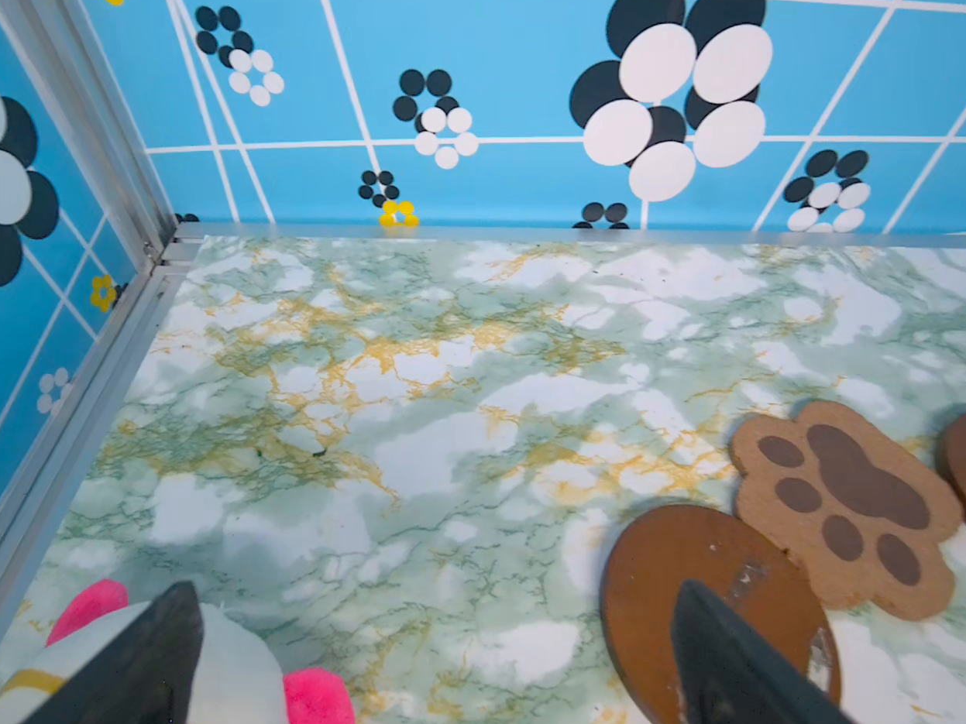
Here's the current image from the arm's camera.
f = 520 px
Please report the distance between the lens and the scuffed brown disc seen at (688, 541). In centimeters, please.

28.7 centimeters

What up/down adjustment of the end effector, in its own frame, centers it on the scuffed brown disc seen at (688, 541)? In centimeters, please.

14.6 centimeters down

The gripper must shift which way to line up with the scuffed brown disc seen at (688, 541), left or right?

right

